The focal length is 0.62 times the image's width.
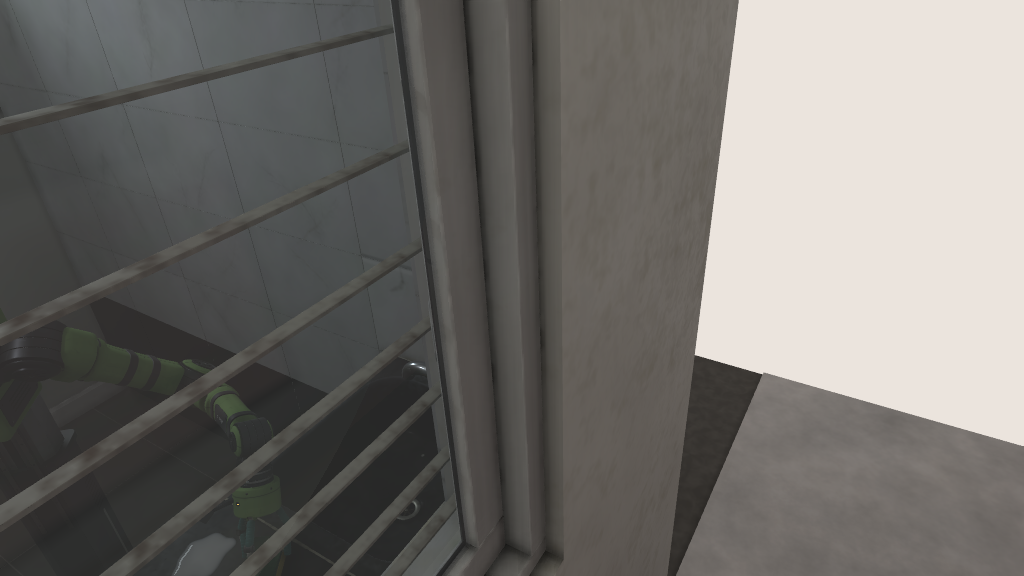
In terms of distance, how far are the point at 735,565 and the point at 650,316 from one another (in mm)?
1398

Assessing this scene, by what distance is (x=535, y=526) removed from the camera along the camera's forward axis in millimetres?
943

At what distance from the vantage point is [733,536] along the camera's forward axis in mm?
2182

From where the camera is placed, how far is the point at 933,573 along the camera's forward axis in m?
2.031

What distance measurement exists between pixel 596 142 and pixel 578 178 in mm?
53

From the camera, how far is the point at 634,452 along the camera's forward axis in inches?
48.16

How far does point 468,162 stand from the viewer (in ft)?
2.146

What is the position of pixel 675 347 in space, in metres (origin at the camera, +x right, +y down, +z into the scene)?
(0.334, 0.122, 1.310)

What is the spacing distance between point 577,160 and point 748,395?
2.399 meters

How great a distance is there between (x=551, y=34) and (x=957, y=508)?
8.025ft

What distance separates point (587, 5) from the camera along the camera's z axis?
0.637 meters

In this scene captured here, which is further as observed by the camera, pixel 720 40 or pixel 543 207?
pixel 720 40

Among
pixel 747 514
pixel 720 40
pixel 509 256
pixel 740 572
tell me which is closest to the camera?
pixel 509 256

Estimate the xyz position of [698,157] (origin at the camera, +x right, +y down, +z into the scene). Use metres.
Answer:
(0.326, -0.228, 1.121)

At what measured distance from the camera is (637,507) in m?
1.356

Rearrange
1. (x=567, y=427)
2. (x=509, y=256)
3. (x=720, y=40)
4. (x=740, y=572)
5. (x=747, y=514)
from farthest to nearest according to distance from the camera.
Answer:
(x=747, y=514), (x=740, y=572), (x=720, y=40), (x=567, y=427), (x=509, y=256)

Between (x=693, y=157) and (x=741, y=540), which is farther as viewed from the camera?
(x=741, y=540)

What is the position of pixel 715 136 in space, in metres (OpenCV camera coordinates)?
(0.377, -0.281, 1.187)

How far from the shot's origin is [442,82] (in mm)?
588

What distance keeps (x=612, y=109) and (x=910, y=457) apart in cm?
236.3

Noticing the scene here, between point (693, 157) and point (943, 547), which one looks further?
point (943, 547)

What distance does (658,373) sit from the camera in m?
1.239

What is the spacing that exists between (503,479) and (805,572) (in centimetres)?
162.4
